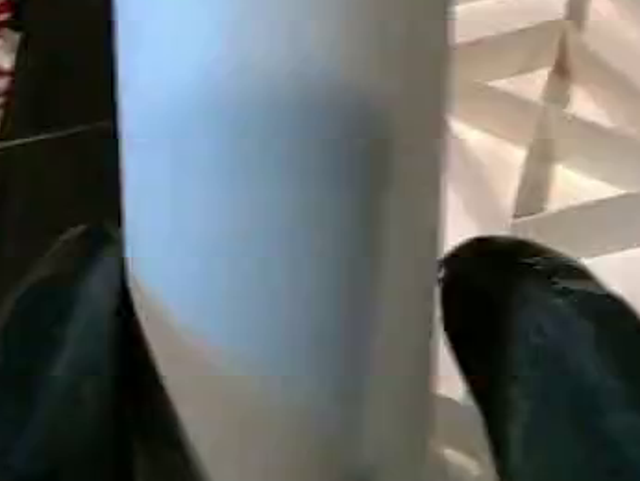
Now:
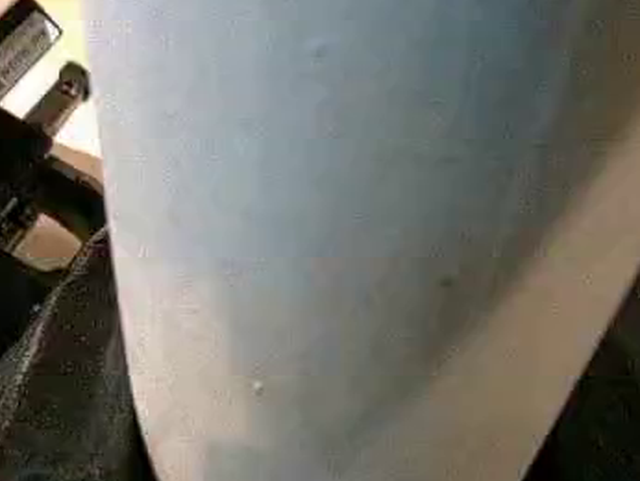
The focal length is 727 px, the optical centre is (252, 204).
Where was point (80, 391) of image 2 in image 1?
on the gripper
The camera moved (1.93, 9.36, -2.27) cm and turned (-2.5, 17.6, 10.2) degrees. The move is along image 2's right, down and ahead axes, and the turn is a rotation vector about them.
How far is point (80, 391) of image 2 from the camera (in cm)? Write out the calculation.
In image 1: it moves with the camera, so can't triangulate
Depth ≈ 6.9 cm
